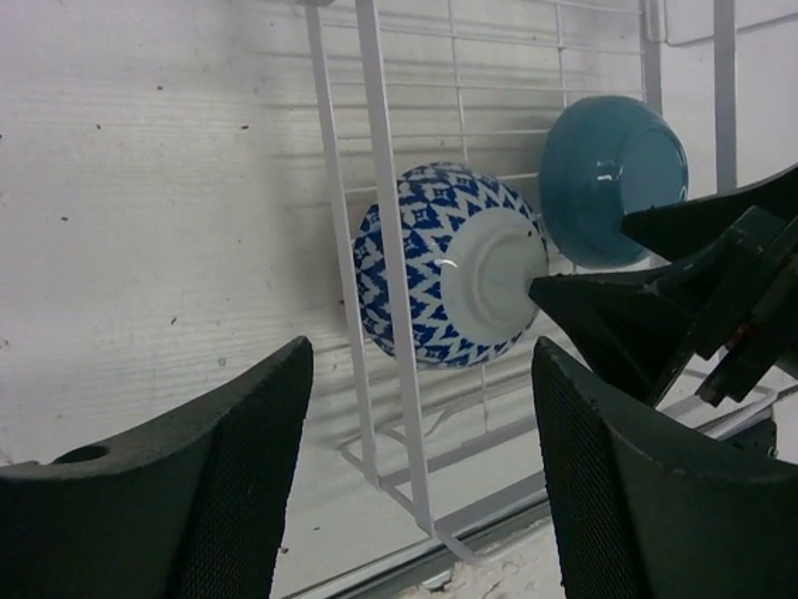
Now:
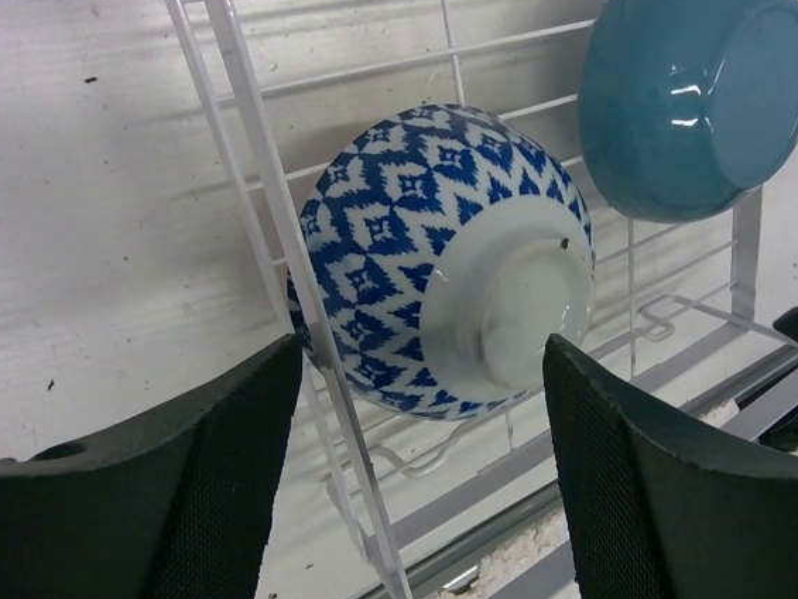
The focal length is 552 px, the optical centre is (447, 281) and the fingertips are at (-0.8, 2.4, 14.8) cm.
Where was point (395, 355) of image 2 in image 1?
[423, 293]
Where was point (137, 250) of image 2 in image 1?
[248, 238]
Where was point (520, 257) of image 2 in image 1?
[502, 238]
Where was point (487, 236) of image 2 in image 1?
[484, 225]
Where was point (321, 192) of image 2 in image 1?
[382, 199]
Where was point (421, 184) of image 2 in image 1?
[446, 193]
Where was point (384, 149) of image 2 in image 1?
[423, 177]
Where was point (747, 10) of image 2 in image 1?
[637, 130]
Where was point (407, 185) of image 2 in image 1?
[438, 193]
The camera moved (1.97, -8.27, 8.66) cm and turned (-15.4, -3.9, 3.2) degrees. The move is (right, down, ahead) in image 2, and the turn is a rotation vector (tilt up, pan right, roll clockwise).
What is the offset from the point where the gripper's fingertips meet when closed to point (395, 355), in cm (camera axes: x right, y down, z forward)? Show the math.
Same point in image 1: (423, 293)
Lens distortion: small
Corrected for the turn = (423, 293) rotated by (15.4, 3.9, -3.2) degrees = (457, 142)
Shift in y = 142 - 355 = -213 px
Pixels from centre = 142 - 281 = -139 px
Depth = (focal length × move down - pixels from centre × move ahead) / shift = (552 × (-8.27) - (-139) × 8.66) / (-213) = (-4565.04 - (-1203.74)) / (-213) = -3361.3 / (-213) = 15.8 cm
Right of the camera = (x - centre x) × depth / focal length = (395 - 447) × 15.8 / 552 = -1.5 cm
Down from the camera = (y - centre y) × depth / focal length = (355 - 281) × 15.8 / 552 = 2.1 cm
From the fingertips = (right, down, depth) - fingertips = (-1.5, 2.1, 15.8) - (-0.8, 2.4, 14.8) = (-0.7, -0.3, 1.0) cm
Between the fingers? maybe
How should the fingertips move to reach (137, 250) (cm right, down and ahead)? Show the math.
Same point in image 1: (248, 238)
Lens distortion: small
Corrected for the turn = (248, 238) rotated by (15.4, 3.9, -3.2) degrees = (273, 95)
Shift in y = 95 - 250 = -155 px
Pixels from centre = 95 - 281 = -186 px
Depth = (focal length × move down - pixels from centre × move ahead) / shift = (552 × (-8.27) - (-186) × 8.66) / (-155) = (-4565.04 - (-1610.76)) / (-155) = -2954.28 / (-155) = 19.1 cm
Right of the camera = (x - centre x) × depth / focal length = (137 - 447) × 19.1 / 552 = -10.7 cm
Down from the camera = (y - centre y) × depth / focal length = (250 - 281) × 19.1 / 552 = -1.1 cm
From the fingertips = (right, down, depth) - fingertips = (-10.7, -1.1, 19.1) - (-0.8, 2.4, 14.8) = (-9.9, -3.5, 4.3) cm
Between the fingers? no
